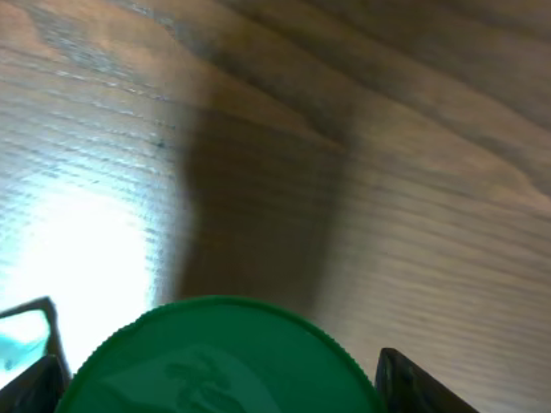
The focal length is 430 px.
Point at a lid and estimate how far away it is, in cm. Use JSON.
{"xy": [219, 389], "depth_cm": 7.8}
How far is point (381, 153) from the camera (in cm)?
15.1
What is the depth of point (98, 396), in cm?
7.7
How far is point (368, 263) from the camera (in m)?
0.166
